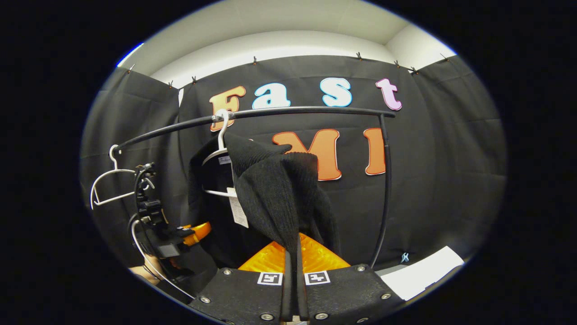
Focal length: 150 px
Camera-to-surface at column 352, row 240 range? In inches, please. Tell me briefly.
It's about 34.6 inches away.
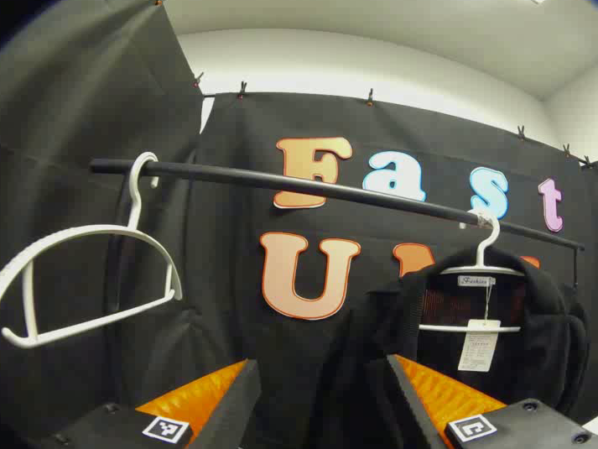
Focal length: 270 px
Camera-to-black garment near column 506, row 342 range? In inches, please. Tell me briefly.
It's about 9.4 inches away.
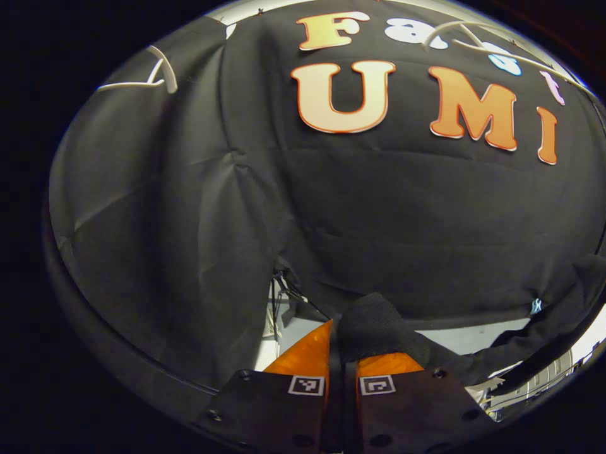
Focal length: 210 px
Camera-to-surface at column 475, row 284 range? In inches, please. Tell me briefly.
It's about 24.4 inches away.
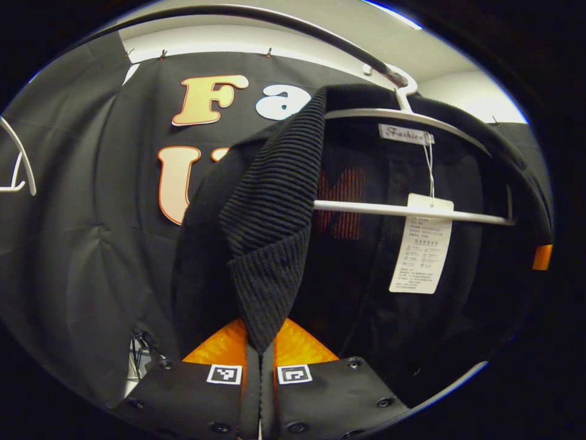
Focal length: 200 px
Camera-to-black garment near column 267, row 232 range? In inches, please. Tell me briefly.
It's about 3.7 inches away.
